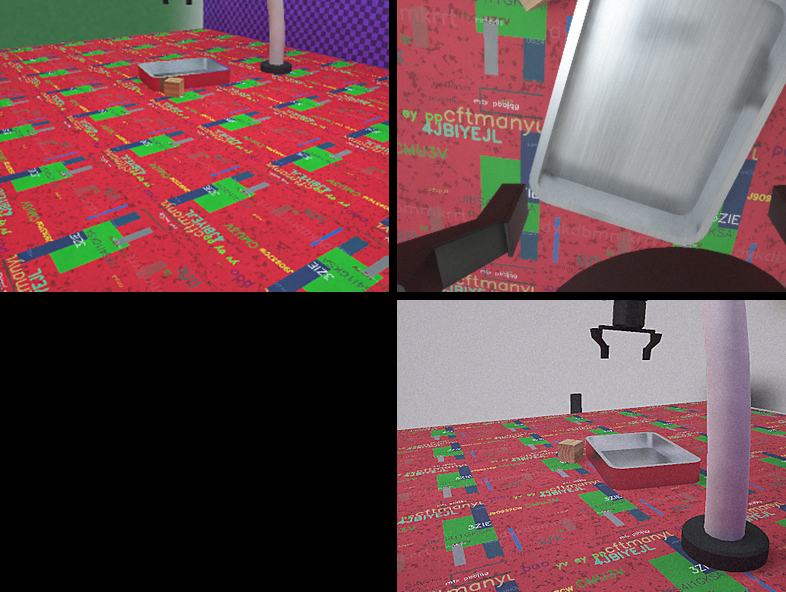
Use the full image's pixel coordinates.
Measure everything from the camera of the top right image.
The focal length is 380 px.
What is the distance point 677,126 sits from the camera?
31.7cm

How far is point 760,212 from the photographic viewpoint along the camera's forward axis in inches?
13.60

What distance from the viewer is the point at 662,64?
0.30m

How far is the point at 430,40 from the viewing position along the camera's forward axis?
31.6 centimetres

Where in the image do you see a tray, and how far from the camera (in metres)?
[663, 88], 0.305 metres

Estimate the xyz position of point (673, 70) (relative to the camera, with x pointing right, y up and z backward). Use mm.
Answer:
(66, 61, -298)

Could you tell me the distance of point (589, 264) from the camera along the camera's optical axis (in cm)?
39.5

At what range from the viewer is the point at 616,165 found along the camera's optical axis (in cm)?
34.0

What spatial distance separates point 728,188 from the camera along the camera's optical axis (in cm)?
29.9

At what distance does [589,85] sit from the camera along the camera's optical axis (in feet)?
1.02

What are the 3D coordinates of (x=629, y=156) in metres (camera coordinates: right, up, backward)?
(0.034, -0.008, -0.334)
